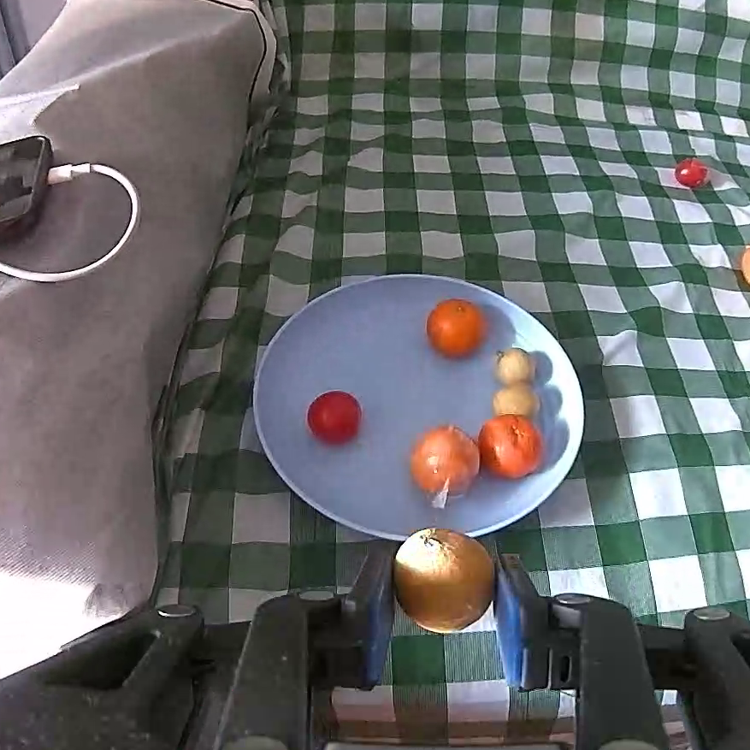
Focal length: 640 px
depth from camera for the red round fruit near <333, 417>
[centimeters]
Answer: Around 35.9 centimeters.
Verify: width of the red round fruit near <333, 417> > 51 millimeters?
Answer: No.
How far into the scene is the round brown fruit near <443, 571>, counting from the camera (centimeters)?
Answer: Around 13.4 centimeters.
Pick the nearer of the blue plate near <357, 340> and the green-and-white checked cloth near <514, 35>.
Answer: The blue plate.
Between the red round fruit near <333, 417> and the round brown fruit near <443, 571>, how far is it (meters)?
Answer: Around 0.236 meters.
